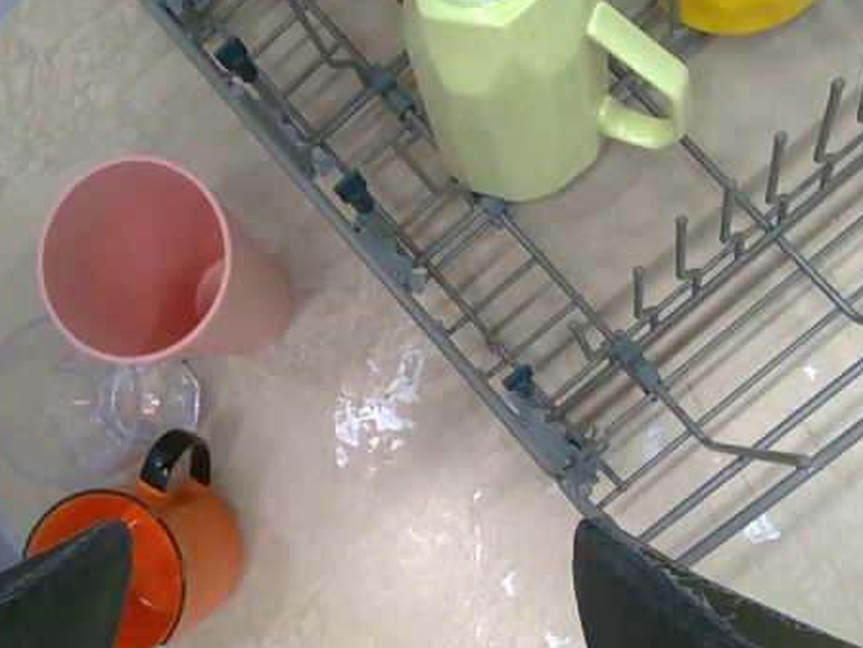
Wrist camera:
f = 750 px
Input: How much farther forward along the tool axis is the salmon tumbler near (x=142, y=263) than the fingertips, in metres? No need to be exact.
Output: 0.23
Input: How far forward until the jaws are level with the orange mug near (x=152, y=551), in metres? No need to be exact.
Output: 0.15
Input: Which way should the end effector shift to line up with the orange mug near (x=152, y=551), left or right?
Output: left
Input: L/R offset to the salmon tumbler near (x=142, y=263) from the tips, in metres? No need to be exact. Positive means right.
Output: -0.11
